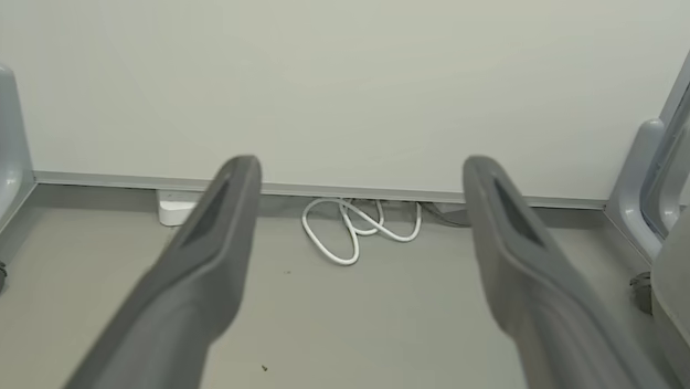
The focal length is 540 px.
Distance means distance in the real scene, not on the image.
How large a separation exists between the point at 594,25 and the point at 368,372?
558 mm

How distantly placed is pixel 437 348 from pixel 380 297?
0.109 m

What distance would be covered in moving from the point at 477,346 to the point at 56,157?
25.50 inches

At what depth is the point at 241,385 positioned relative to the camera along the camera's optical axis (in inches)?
25.69

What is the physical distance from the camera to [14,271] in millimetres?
752

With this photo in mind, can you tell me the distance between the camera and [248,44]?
70.9cm

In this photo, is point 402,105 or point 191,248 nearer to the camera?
point 191,248

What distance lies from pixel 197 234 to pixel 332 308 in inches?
26.94

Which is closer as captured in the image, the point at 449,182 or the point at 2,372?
the point at 2,372

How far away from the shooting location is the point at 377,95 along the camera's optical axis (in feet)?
2.509

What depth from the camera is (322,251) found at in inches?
33.32

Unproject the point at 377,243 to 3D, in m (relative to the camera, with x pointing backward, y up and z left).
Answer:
(-0.873, -0.078, -0.053)

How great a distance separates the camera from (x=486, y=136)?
0.819 metres

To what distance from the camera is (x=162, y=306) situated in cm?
7.5

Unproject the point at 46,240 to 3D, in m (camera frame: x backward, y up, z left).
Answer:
(-0.803, -0.064, 0.425)

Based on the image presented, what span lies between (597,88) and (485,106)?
17.5 centimetres

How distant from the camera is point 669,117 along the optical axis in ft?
2.691

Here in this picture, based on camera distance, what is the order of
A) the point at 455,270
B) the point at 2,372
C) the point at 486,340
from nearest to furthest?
the point at 2,372
the point at 486,340
the point at 455,270

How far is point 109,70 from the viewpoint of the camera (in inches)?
28.36

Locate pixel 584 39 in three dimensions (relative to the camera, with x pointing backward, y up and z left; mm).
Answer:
(-729, 221, -343)

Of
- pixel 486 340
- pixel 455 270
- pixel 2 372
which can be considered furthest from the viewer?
pixel 455 270

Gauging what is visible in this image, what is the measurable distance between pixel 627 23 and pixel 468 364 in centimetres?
51.9
